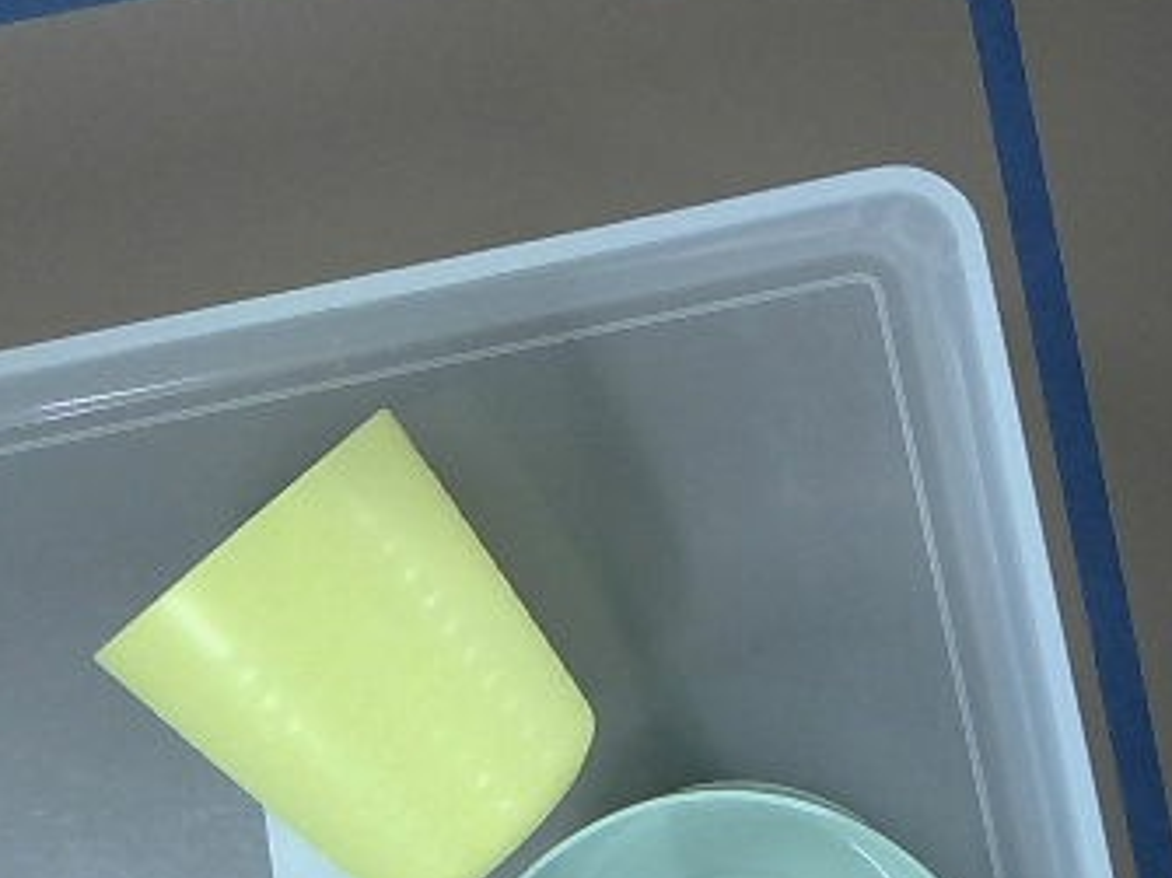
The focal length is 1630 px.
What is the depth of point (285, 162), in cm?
38.6
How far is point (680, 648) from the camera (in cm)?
37.6
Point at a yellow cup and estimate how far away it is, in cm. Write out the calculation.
Pixel: (348, 655)
Edge pixels: (239, 532), (513, 850)
Apparent span = √((513 − 239)² + (850 − 532)²) = 420 px
Physical span ≈ 8.8 cm
Depth = focal length × physical span ÷ apparent span = 1630 × 8.8 ÷ 420 = 34.2 cm
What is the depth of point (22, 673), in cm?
38.4
